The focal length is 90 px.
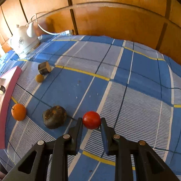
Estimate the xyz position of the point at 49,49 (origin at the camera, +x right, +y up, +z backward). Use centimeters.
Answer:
(-17.1, 17.1, -29.6)

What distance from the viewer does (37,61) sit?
264 millimetres

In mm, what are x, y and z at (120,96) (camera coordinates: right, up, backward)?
(61, -12, -166)

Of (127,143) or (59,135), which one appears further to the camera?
(59,135)

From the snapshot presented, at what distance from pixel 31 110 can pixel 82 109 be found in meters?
0.129

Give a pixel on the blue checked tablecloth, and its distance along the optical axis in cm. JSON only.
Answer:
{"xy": [135, 83], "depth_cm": 17.8}

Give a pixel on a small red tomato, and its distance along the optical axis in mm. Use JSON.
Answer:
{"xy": [91, 120], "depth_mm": 106}

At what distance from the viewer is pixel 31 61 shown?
0.274 m

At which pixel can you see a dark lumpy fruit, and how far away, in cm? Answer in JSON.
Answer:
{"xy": [55, 117], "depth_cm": 12.7}

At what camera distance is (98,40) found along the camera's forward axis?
288mm

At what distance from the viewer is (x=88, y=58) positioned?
0.769ft

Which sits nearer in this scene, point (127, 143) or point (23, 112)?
point (127, 143)

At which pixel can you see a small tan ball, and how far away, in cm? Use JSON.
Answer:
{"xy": [39, 78], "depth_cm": 19.8}

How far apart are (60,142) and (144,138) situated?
0.473 ft

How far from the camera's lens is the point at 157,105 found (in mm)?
145

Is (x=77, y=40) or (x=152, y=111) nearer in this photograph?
(x=152, y=111)

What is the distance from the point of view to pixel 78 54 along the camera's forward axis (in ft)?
0.820

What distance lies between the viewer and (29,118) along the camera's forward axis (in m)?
0.155

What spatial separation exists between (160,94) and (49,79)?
0.285 m

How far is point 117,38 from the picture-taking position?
31.3 cm

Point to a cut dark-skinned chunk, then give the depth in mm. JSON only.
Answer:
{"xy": [44, 68], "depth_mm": 199}

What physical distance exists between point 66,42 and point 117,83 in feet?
0.906
